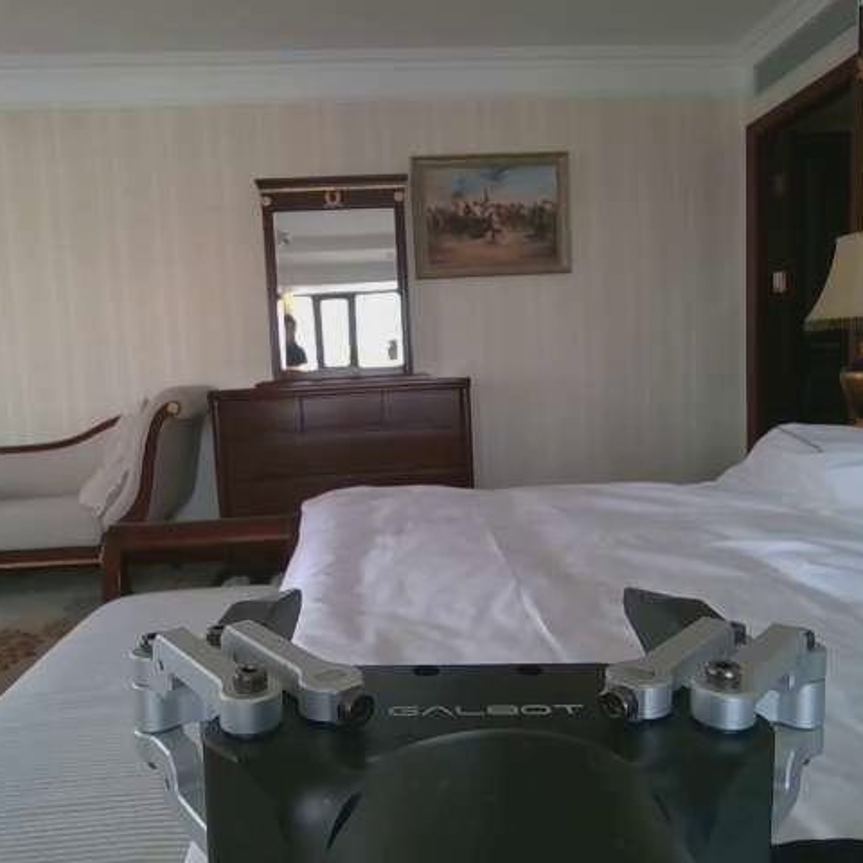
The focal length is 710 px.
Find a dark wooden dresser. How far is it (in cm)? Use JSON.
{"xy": [292, 441], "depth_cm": 317.4}
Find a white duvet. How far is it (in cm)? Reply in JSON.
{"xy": [409, 574], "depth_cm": 105.1}
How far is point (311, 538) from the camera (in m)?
1.38
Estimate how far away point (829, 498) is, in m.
1.43
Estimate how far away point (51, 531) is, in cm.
288.5
